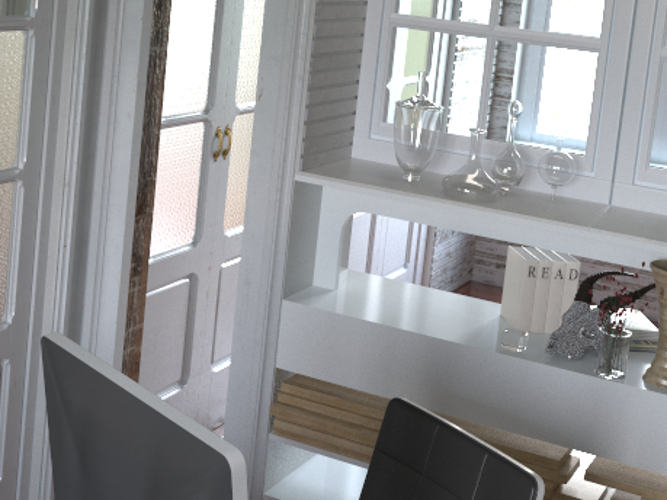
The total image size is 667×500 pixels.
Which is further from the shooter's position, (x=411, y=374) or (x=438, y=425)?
(x=411, y=374)

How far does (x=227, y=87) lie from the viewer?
172 inches

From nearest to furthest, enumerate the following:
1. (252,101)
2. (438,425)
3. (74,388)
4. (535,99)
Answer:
(74,388) → (438,425) → (535,99) → (252,101)

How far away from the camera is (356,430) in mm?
3414

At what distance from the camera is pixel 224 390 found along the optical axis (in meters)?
4.83

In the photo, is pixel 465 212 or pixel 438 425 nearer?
pixel 438 425

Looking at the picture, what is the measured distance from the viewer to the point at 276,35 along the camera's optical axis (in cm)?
335

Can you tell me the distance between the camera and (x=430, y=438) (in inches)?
103

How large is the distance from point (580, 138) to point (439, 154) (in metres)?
0.38

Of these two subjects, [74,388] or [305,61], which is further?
[305,61]

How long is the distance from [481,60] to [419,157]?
345 millimetres

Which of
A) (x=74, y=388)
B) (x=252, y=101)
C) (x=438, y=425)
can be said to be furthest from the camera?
(x=252, y=101)

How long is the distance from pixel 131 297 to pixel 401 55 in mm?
1082

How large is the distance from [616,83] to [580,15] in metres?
0.20

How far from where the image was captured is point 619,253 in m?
3.28

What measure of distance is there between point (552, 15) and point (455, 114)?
381mm

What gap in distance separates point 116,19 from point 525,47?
3.69ft

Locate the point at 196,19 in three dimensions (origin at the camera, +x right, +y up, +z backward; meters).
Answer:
(-0.44, 0.75, -4.13)

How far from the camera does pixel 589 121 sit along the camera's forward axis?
3.40m

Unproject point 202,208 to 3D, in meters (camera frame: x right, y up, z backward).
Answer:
(-0.45, 0.14, -4.41)

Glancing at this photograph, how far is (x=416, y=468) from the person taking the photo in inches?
103

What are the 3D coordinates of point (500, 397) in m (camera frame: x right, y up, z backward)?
(0.41, -0.35, -3.28)

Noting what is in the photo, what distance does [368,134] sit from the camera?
144 inches
